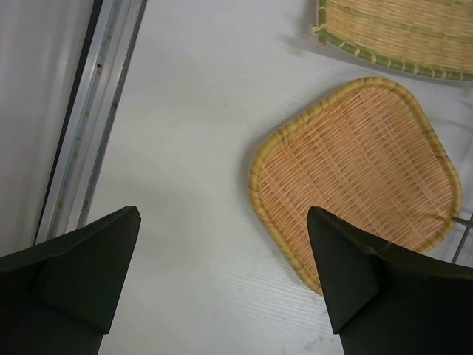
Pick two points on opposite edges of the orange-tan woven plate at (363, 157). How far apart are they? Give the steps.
Actual size ≈ 19.7 cm
Edges: (274, 239), (436, 136)
Size in the image = sqrt((436 - 274)^2 + (239 - 136)^2) = 192 px
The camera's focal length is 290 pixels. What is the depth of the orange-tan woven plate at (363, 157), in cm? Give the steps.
Distance from the camera = focal length * actual size / size in the image = 290 * 19.7 / 192 = 29.8 cm
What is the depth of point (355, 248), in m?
0.092
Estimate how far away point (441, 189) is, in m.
0.306
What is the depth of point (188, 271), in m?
0.308
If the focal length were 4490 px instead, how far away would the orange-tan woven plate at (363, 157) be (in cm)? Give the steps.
Distance from the camera = focal length * actual size / size in the image = 4490 * 19.7 / 192 = 460.7 cm
